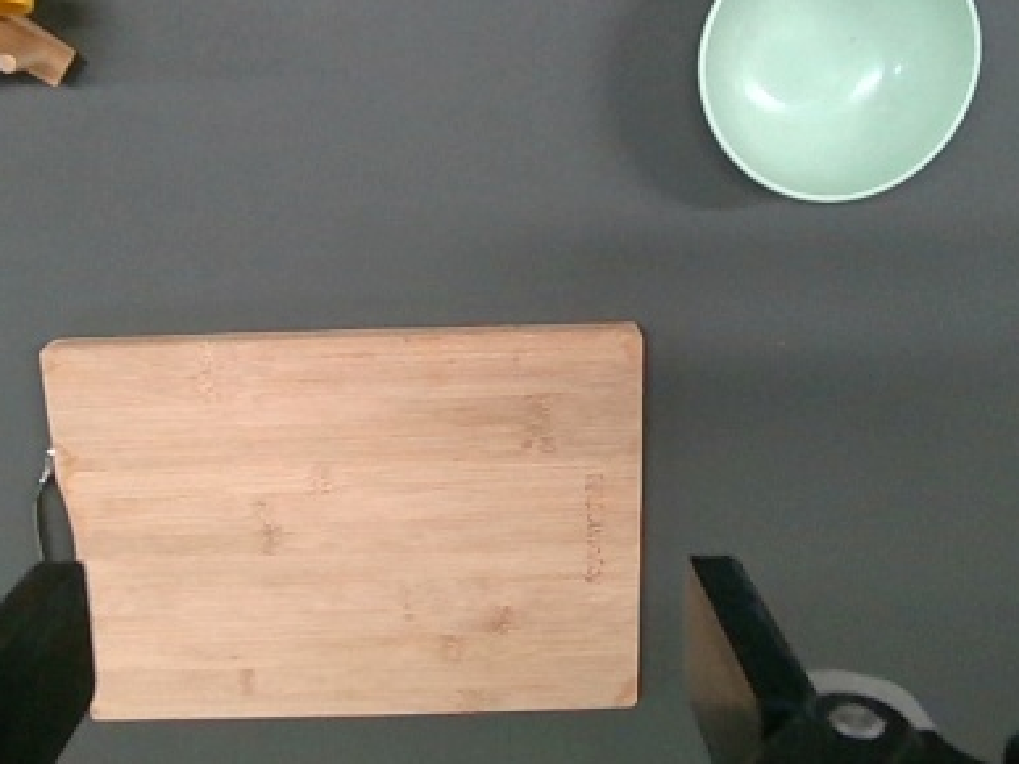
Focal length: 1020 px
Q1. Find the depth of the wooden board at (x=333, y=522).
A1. 23.0 inches

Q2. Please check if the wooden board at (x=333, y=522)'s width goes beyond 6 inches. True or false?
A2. true

